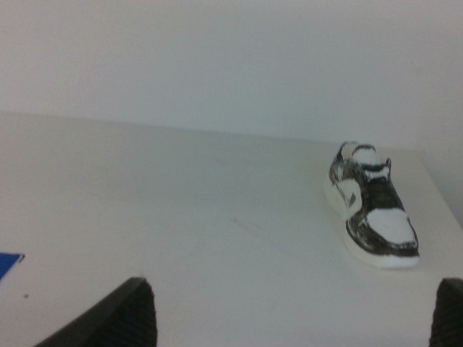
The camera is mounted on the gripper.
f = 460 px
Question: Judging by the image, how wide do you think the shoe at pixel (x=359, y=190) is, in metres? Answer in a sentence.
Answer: The span of the shoe at pixel (x=359, y=190) from edge to edge is 0.058 m.

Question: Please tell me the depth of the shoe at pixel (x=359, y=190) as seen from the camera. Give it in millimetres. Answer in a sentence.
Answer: The distance from the camera to the shoe at pixel (x=359, y=190) is 432 mm.

